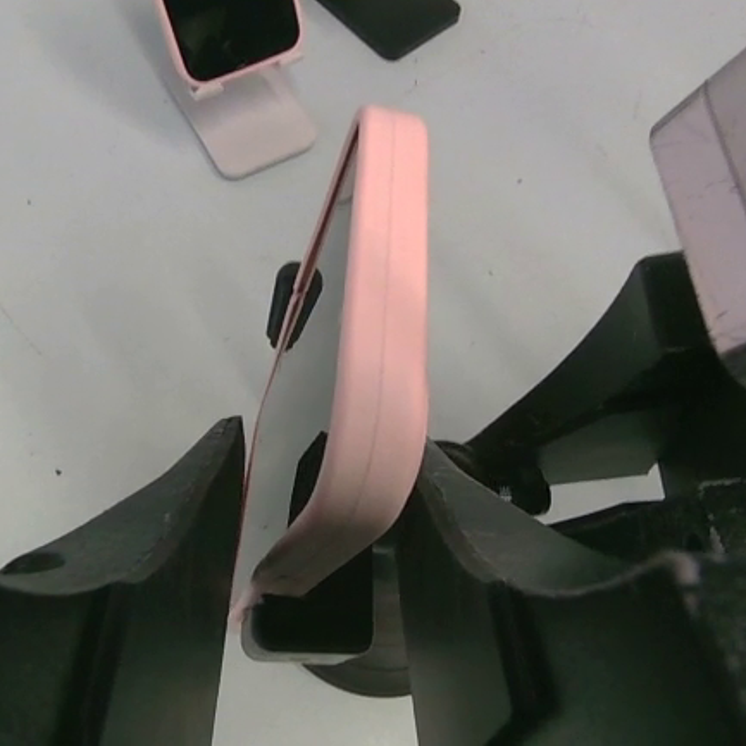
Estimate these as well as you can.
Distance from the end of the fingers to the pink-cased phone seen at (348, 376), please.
My estimate: 58 millimeters.
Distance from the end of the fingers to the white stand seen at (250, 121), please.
My estimate: 311 millimeters.
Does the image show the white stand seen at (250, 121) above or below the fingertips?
In the image, the white stand seen at (250, 121) is above the fingertips.
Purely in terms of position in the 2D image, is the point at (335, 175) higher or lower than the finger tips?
The point at (335, 175) is higher in the 2D image.
